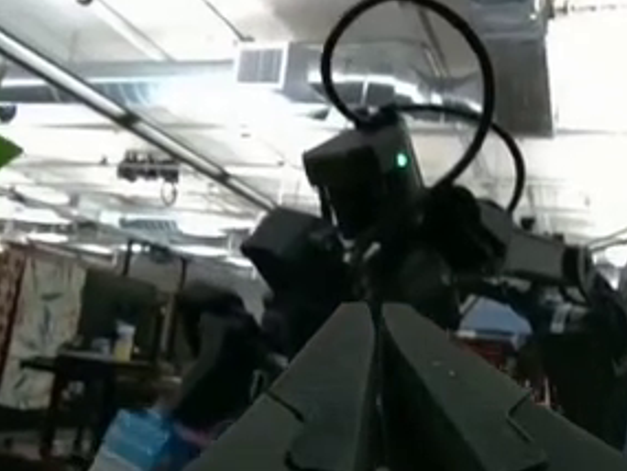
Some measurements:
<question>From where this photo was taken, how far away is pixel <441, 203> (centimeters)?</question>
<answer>Close to 48.3 centimeters.</answer>
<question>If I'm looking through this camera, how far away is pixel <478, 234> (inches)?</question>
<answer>Roughly 19.6 inches from the viewpoint.</answer>
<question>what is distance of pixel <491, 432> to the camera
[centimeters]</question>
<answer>Its depth is about 6.7 centimeters.</answer>
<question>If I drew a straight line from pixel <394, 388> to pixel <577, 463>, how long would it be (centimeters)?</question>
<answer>Roughly 3.2 centimeters in a straight line.</answer>
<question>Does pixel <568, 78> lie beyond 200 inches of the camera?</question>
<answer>no</answer>
